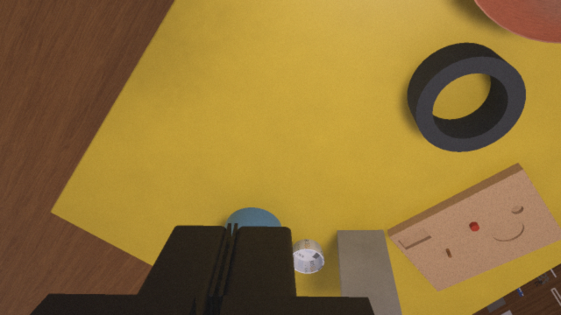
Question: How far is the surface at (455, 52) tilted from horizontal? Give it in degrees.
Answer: 90

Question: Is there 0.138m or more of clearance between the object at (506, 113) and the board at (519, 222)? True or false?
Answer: false

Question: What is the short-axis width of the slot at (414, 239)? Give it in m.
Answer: 0.023

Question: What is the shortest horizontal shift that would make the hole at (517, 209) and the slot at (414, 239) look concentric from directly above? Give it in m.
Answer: 0.137

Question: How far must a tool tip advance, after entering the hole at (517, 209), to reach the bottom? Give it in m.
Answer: 0.005

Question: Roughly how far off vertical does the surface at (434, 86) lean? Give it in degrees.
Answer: 90

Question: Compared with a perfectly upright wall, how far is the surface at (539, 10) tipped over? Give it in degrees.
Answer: 46

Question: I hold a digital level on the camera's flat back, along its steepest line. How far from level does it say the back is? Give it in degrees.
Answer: 32

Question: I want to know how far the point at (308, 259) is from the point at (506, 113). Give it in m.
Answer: 0.345

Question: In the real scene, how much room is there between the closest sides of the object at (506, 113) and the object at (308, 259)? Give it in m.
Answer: 0.232

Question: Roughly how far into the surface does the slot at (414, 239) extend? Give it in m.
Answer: 0.006

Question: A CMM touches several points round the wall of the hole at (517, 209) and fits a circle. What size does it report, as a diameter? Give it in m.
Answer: 0.015

